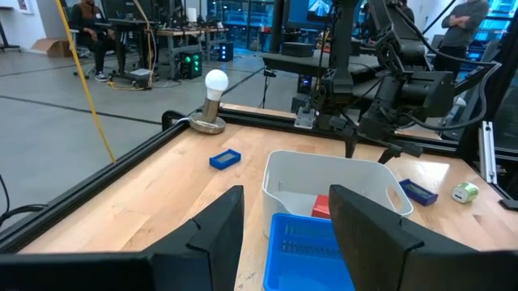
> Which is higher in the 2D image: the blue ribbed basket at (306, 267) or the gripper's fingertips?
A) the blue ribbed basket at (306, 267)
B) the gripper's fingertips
B)
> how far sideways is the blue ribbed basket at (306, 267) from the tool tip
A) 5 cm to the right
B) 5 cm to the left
A)
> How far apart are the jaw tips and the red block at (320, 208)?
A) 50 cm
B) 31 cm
B)
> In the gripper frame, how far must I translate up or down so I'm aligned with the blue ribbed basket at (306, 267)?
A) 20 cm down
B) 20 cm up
A)
